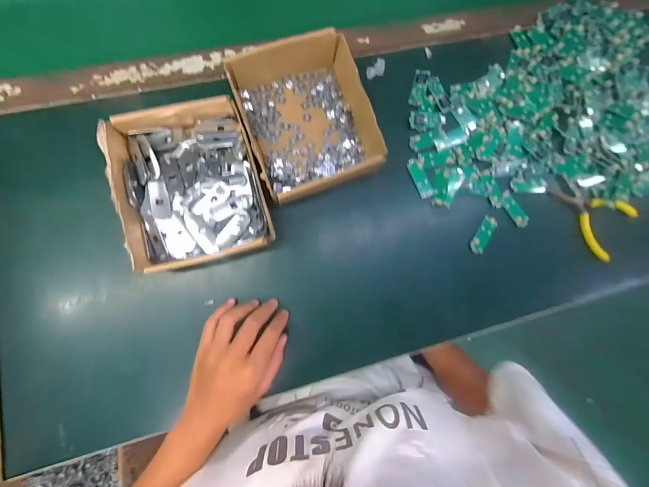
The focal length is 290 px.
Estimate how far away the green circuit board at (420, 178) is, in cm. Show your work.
Edge pixels: (411, 158), (429, 198)
Actual size ≈ 5.8 cm
Size in the image = sqrt((429 - 411)^2 + (198 - 158)^2) = 44 px
Distance = focal length * actual size / size in the image = 290 * 5.8 / 44 = 38.2 cm
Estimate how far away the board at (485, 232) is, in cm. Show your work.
Edge pixels: (493, 217), (473, 252)
Actual size ≈ 5.5 cm
Size in the image = sqrt((493 - 473)^2 + (252 - 217)^2) = 40 px
Distance = focal length * actual size / size in the image = 290 * 5.5 / 40 = 39.9 cm
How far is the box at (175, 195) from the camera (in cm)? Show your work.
Edge pixels: (162, 105), (206, 263)
Actual size ≈ 18.4 cm
Size in the image = sqrt((206 - 162)^2 + (263 - 105)^2) = 164 px
Distance = focal length * actual size / size in the image = 290 * 18.4 / 164 = 32.5 cm
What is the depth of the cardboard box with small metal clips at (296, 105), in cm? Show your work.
Edge pixels: (276, 40), (330, 187)
Actual size ≈ 19.1 cm
Size in the image = sqrt((330 - 276)^2 + (187 - 40)^2) = 157 px
Distance = focal length * actual size / size in the image = 290 * 19.1 / 157 = 35.3 cm
